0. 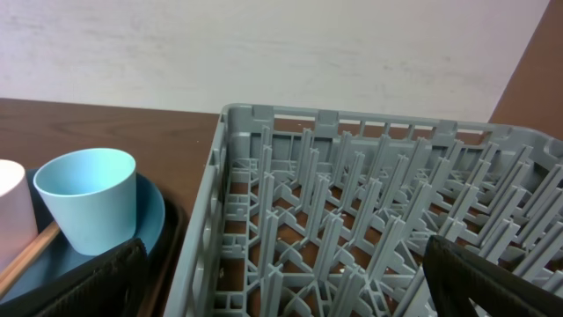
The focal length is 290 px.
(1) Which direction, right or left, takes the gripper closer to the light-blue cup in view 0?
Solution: Left
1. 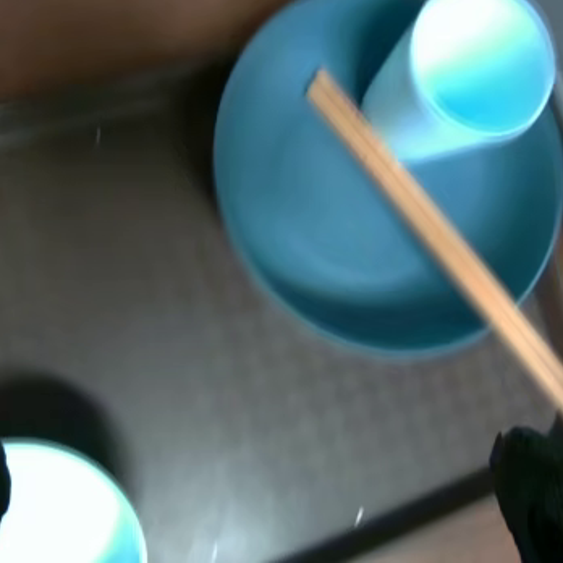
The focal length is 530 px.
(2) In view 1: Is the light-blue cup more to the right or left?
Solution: Right
